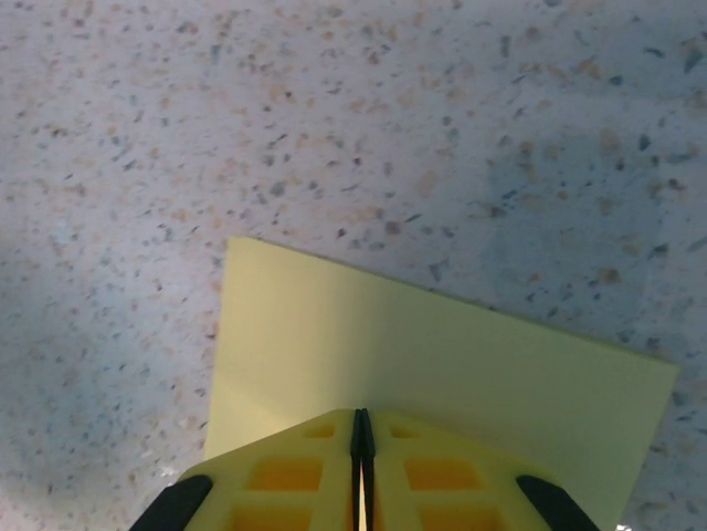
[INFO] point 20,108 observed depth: 5.2in
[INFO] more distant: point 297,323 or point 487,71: point 297,323
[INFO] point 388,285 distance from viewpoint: 3.6in
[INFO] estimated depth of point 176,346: 4.8in
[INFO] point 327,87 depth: 3.6in
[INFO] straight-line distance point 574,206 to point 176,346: 4.1in
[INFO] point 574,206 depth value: 3.0in
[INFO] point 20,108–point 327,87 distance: 4.2in
